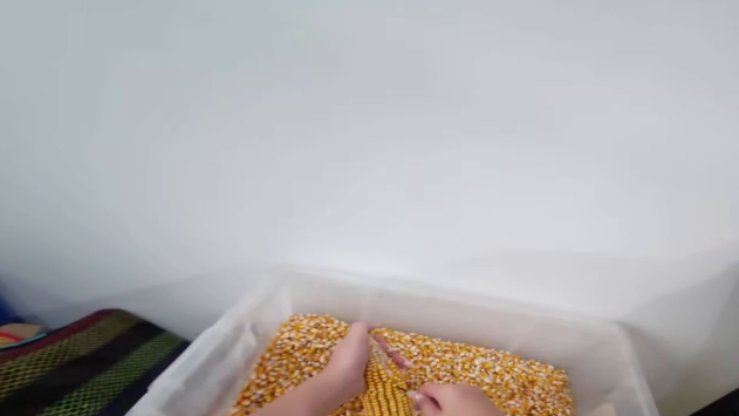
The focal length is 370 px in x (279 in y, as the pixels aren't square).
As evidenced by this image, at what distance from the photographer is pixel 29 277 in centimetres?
90.3

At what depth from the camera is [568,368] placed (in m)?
0.487

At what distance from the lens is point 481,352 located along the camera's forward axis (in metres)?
0.496

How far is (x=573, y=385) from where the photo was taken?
1.473 feet

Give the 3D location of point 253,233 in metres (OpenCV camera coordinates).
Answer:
(-0.248, 0.088, 0.916)

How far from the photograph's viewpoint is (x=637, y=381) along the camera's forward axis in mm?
327

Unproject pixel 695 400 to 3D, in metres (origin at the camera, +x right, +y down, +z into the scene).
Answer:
(0.601, 0.461, 0.487)

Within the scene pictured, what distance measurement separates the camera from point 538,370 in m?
0.477

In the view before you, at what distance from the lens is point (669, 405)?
525mm

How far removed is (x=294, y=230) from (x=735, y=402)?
898 millimetres

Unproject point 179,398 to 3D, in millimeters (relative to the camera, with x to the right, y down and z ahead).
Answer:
(-174, 230, 337)

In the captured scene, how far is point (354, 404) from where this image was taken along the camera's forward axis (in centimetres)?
43.2

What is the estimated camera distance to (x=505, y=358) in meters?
0.492
